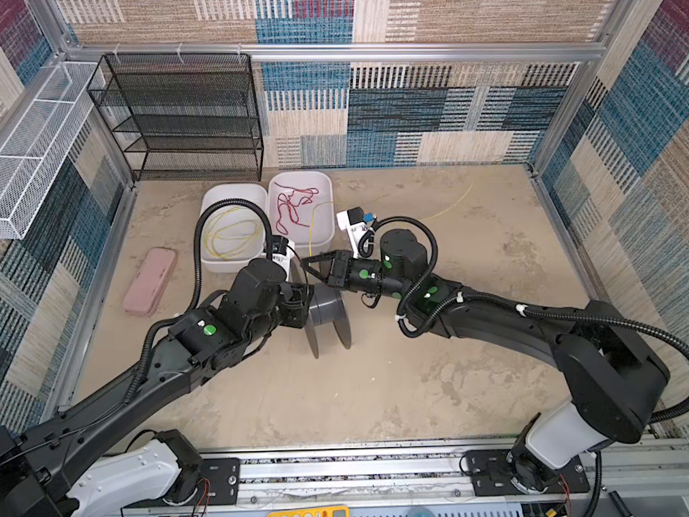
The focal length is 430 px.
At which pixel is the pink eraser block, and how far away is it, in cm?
(144, 293), 95.5 cm
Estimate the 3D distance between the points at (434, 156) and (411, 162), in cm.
6.7
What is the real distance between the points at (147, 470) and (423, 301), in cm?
45.2
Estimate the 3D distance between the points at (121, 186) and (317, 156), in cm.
57.9
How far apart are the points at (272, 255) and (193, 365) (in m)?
0.214
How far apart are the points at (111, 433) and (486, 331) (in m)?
0.468
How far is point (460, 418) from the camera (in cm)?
81.4
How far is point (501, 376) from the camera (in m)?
0.865
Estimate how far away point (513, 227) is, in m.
1.114
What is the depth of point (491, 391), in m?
0.843
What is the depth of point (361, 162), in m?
1.274
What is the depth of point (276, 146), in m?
1.209
